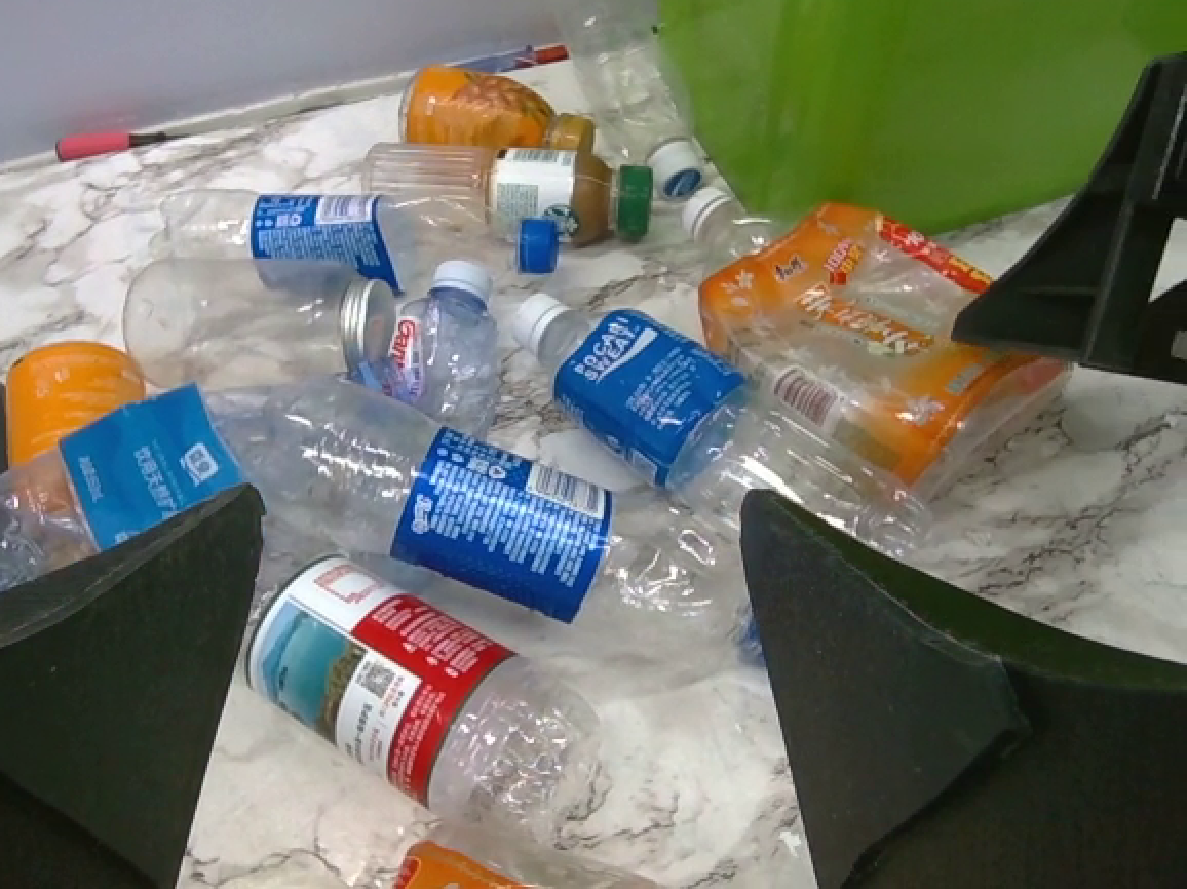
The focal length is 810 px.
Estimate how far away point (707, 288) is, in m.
0.40
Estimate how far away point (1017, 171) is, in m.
0.45
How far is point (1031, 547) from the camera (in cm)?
35.9
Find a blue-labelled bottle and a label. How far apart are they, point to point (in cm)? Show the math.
Blue-labelled bottle: at (668, 405), depth ≈ 35.0 cm
Label: at (495, 520), depth ≈ 30.3 cm
Gap across the image ≈ 8.4 cm
Depth gap = 35.0 - 30.3 = 4.7 cm
Straight-line distance = sqrt(gap across the image^2 + depth gap^2) = sqrt(8.4^2 + 4.7^2) = 9.6 cm
